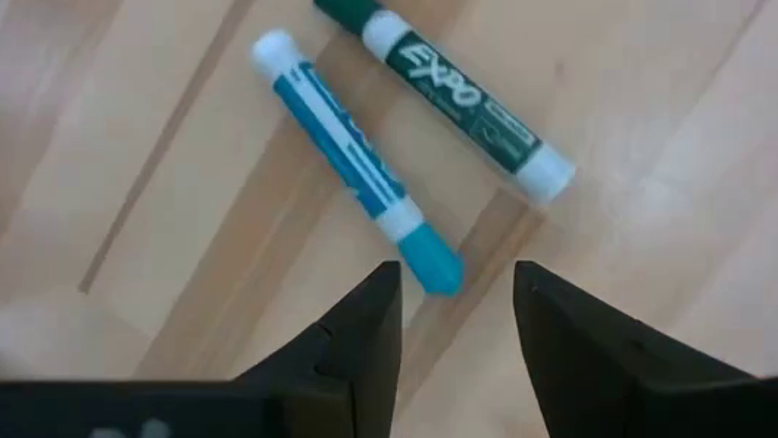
Let's figure out how wide the light-blue Expo marker located at (281, 62) is. I need it in meters.
0.015
What is the length of the light-blue Expo marker located at (281, 62) at its widest or tallest, whichever is longer (meters)?
0.119
Estimate the camera's range to the light-blue Expo marker located at (281, 62). I need it in meters.
0.176
